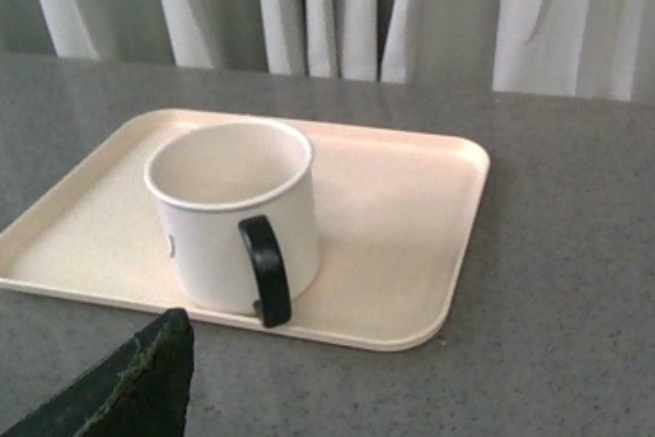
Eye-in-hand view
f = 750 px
The mug sideways from the fingers: how far? Roughly is fine. Tell me briefly. About 14 cm to the left, I think.
What is the remaining forward travel for the fingers to reach the mug? Roughly is fine. Tell me briefly. It's 33 cm.
